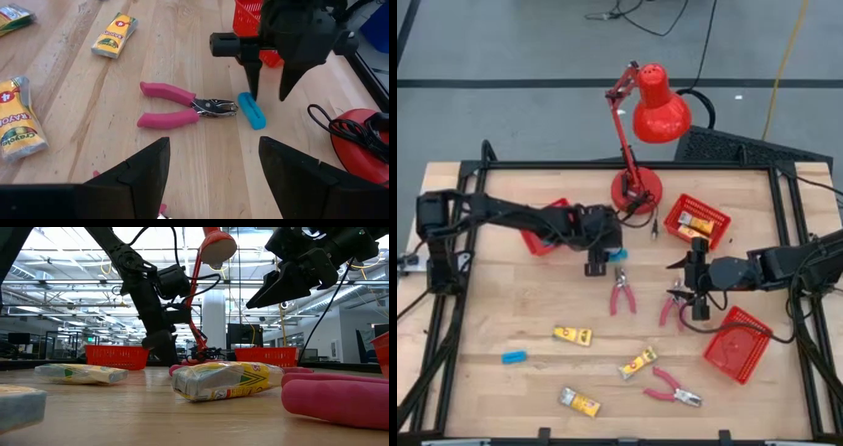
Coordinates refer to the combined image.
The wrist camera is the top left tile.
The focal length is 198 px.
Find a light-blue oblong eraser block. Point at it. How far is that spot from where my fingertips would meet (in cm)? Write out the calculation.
Where the fingertips would meet: at (214, 145), depth ≈ 10.9 cm
Light-blue oblong eraser block: at (251, 109), depth ≈ 28.0 cm
Ahead = object depth - fingertip depth = 28.0 - 10.9 = 17.1 cm
Right of the fingertips ≈ 6.9 cm
Down from the fingertips ≈ -2.1 cm
Straight-line distance = sqrt(ahead^2 + right^2 + down^2) = sqrt(17.1^2 + 6.9^2 + (-2.1)^2) = 18.6 cm
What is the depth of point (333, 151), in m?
0.283
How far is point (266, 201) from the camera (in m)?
0.220
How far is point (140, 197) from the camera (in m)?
0.065
